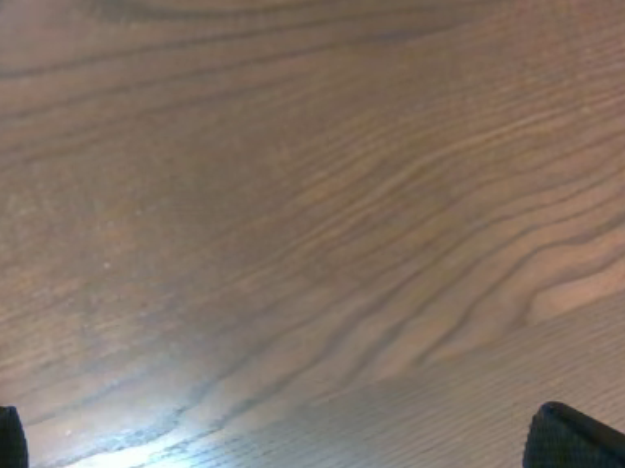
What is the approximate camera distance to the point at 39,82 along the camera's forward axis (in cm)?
29.5

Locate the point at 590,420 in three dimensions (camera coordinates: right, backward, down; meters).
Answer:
(0.043, -0.085, 0.029)

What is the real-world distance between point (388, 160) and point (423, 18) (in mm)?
89

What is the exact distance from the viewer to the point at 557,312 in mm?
341

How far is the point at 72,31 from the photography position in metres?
0.298

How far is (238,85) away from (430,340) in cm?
19.3

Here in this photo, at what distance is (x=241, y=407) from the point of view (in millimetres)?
311

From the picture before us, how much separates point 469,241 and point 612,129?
0.384ft

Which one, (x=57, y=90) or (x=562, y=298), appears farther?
(x=562, y=298)

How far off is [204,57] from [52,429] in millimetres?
236

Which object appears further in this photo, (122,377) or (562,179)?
(562,179)

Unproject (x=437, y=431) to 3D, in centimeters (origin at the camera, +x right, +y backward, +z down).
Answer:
(7.6, -32.9, 12.2)

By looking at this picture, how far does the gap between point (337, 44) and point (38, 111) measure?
7.08 inches

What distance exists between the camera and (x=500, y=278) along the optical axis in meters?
0.336

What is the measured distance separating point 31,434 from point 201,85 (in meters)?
0.228

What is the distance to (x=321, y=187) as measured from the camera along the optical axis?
1.047ft

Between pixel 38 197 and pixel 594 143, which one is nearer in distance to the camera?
pixel 38 197

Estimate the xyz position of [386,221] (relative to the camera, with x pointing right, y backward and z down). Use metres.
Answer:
(0.044, -0.325, -0.007)

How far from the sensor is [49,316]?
29.4 cm

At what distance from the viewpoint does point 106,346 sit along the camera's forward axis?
0.981 feet

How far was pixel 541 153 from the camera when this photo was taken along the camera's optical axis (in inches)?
13.39
